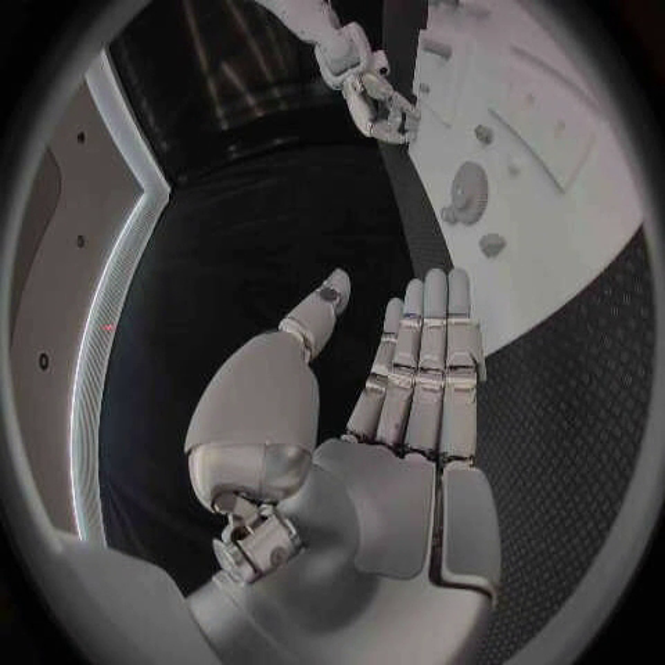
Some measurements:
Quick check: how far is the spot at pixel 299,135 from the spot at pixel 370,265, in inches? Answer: 43.4
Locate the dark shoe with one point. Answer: not in frame
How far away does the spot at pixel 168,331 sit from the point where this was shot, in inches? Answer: 27.9
